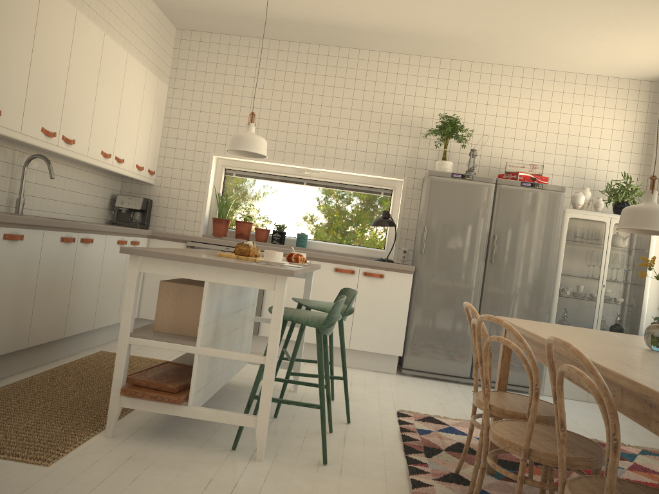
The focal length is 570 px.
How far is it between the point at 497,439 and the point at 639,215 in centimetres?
109

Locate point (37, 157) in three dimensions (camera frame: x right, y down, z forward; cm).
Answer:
(-197, -58, 385)

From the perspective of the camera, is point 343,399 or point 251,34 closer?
point 343,399

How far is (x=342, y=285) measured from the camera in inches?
189

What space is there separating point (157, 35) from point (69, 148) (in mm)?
1731

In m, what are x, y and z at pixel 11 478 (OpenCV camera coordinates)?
(-1.15, 0.85, 2.07)

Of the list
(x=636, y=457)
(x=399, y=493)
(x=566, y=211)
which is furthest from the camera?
(x=566, y=211)

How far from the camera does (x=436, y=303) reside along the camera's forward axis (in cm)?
480

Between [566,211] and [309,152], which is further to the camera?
[309,152]

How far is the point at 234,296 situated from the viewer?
3152mm

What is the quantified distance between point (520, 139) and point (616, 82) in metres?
1.02

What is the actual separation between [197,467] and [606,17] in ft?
13.1

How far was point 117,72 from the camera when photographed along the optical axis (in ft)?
14.6

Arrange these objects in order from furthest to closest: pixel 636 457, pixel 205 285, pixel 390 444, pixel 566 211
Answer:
1. pixel 566 211
2. pixel 636 457
3. pixel 390 444
4. pixel 205 285

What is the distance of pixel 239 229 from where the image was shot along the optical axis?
5435 millimetres

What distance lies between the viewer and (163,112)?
5465 millimetres

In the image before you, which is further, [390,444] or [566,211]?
[566,211]

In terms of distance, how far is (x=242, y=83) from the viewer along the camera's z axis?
5476mm

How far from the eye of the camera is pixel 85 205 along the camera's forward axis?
4897mm

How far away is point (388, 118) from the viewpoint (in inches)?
212

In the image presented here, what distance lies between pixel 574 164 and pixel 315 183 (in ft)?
7.93

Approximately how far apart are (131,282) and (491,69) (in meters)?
4.07

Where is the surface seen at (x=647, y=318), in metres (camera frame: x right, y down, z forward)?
(2.76, 0.66, 4.95)
